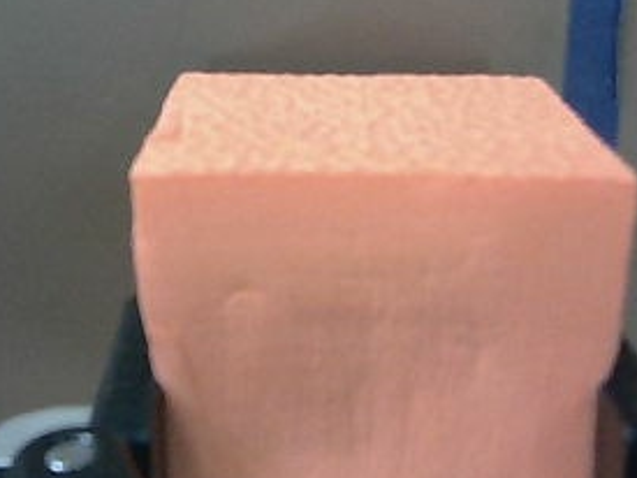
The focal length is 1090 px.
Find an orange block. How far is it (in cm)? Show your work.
Pixel: (383, 258)
Endpoints: (154, 364), (610, 364)
Size in pixels = 610 - 154 = 456 px
Real size: about 5.4 cm
Distance = focal length * real size / size in pixels = 1090 * 5.4 / 456 = 12.9 cm
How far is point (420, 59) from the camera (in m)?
0.186
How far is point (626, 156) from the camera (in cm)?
18.7
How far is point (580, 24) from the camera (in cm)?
18.3
